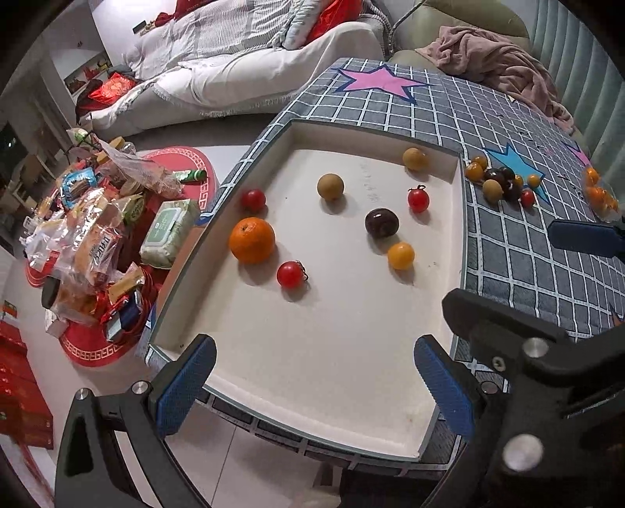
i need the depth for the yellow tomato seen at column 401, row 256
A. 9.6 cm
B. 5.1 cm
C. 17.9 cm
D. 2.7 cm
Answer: C.
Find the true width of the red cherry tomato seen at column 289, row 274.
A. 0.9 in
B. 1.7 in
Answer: A.
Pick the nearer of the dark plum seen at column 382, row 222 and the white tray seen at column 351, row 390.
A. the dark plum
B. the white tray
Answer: B.
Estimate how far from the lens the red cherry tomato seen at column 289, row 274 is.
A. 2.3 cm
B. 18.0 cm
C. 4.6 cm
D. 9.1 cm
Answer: B.
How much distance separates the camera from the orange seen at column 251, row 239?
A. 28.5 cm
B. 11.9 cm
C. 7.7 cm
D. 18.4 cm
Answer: D.
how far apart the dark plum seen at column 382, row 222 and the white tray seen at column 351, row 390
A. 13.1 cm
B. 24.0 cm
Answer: A.
